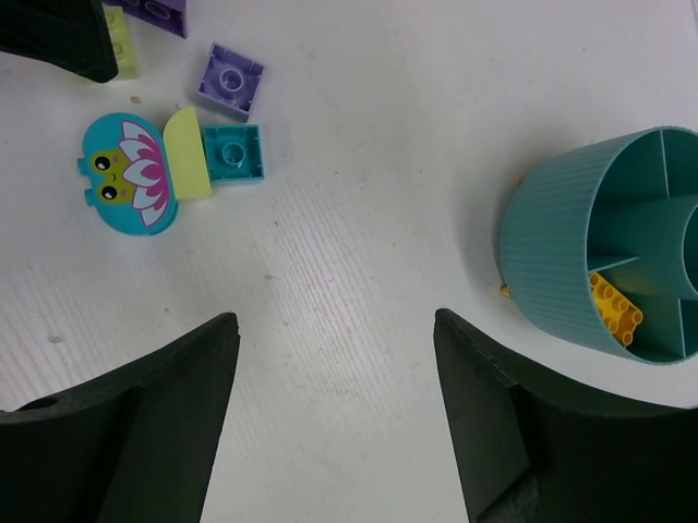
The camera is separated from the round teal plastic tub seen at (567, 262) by 25.2 cm.
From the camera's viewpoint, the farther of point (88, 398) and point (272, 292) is point (272, 292).
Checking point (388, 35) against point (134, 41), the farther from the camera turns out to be point (388, 35).
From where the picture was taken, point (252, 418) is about 27.8 cm away.
